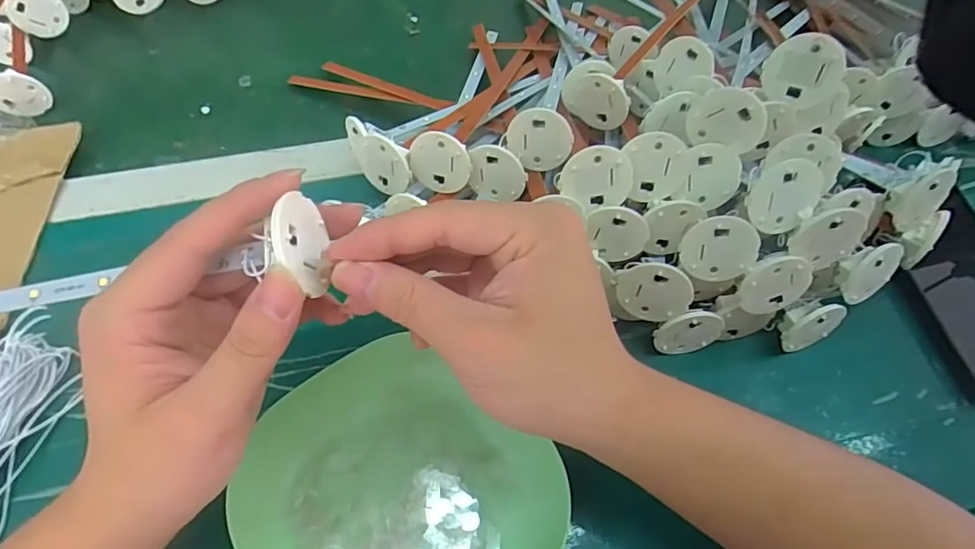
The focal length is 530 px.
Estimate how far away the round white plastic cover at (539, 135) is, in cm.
31.9
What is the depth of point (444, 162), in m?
0.32
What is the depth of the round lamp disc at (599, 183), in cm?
28.3
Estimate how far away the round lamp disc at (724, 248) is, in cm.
28.2
